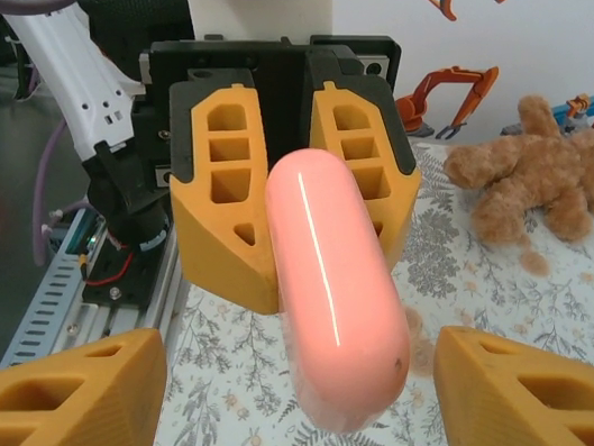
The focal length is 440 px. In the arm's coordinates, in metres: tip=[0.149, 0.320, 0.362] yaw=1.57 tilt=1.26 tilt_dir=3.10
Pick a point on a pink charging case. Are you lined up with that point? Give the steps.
Pink charging case: at (345, 327)
Where the gripper would land if it went straight down: (300, 350)
Offset right in the picture ≈ 0.005 m
Offset up in the picture ≈ -0.004 m
Picture right, in the arm's axes = (cos(yaw), sin(yaw)) = (cos(1.57), sin(1.57)) = (0.001, 1.000)
Picture up, in the arm's axes = (-sin(yaw), cos(yaw)) = (-1.000, 0.001)
Move = offset right × picture right + offset up × picture up = 0.005 × (0.001, 1.000) + (-0.004) × (-1.000, 0.001) = (0.004, 0.005) m
Goal = tip + move = (0.149, 0.320) + (0.004, 0.005) = (0.153, 0.325) m
Distance to move = √(0.004² + 0.005²) = 0.006 m
Lined up (within 0.02 m)? 0.006 < 0.02, so yes
